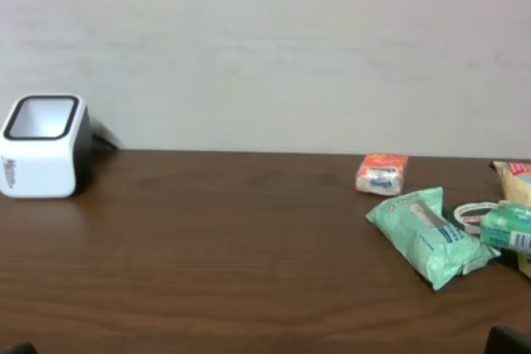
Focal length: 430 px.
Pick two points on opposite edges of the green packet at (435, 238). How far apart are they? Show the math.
Real span ≈ 9.9 cm
Edge pixels: (398, 197), (466, 273)
Span in the image = sqrt((466 - 398)^2 + (273 - 197)^2) = 102 px
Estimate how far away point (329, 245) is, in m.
0.420
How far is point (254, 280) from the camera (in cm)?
37.5
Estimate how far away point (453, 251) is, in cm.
36.6
